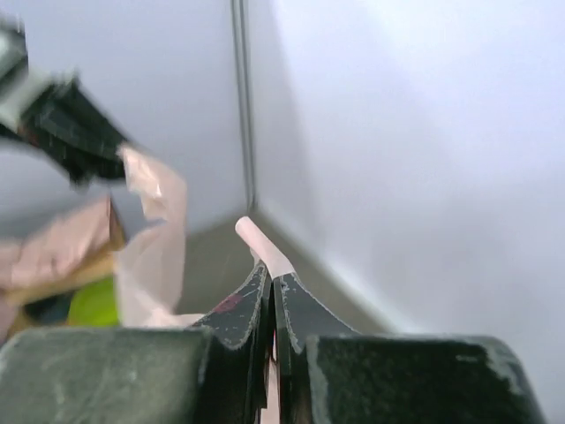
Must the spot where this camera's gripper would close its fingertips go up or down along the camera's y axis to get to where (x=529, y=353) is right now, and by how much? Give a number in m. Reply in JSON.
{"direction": "down", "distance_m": 0.207}

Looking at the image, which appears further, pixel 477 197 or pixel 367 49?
pixel 367 49

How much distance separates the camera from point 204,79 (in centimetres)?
86.3

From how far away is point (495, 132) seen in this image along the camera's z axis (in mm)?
481

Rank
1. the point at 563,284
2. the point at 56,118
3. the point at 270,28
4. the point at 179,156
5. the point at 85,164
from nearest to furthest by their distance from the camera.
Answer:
the point at 56,118
the point at 85,164
the point at 563,284
the point at 270,28
the point at 179,156

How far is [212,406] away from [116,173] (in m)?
0.370

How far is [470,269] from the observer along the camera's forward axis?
0.596 m

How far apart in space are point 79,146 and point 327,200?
0.620 m

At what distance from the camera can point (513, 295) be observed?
54.6 centimetres

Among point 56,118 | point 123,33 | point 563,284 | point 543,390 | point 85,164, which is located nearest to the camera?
point 56,118

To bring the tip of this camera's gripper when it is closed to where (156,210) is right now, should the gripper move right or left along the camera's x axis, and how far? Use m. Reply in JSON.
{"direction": "left", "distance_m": 0.120}

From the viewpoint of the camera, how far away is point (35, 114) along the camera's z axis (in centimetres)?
29.3

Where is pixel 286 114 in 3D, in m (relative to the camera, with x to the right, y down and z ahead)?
(0.010, -0.255, 0.877)

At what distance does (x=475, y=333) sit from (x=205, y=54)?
837 mm

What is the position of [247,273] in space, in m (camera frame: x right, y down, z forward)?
(-0.090, 0.152, 0.901)

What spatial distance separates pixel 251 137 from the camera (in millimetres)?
1034

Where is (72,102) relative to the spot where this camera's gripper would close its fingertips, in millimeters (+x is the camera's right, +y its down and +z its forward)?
(-185, -122, 159)

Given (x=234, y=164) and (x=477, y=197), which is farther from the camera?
(x=234, y=164)

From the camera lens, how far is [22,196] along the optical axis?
0.762 metres

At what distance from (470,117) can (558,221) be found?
18.4 centimetres

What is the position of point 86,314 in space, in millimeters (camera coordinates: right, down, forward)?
(-436, 222, 760)

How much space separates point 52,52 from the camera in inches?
25.90

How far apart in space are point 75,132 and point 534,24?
0.514 meters

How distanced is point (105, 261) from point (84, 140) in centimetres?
44.7

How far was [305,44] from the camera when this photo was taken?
0.729 metres

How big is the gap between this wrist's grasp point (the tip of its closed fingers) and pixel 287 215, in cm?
91.0

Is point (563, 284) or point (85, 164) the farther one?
point (563, 284)
